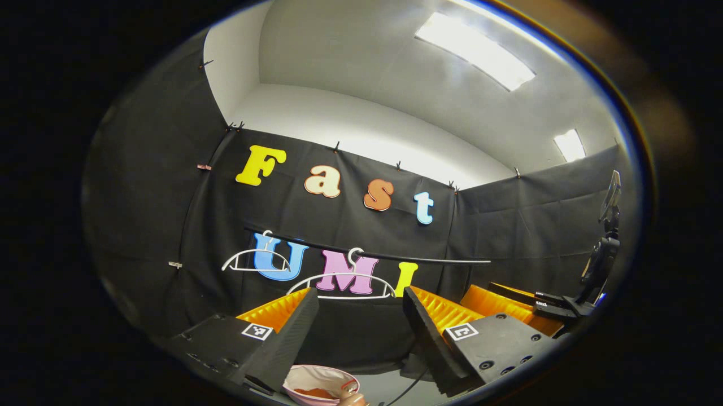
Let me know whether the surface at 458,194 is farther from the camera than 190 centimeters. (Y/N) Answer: N
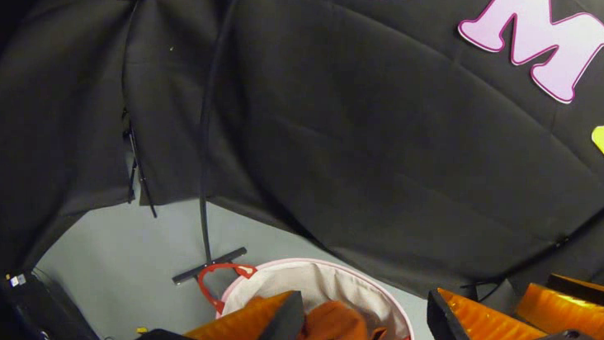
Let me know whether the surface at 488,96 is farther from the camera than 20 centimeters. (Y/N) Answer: Y
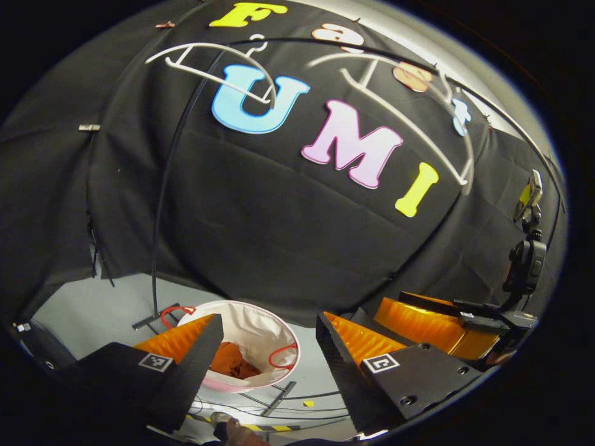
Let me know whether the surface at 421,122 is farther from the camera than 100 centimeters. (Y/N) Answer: N
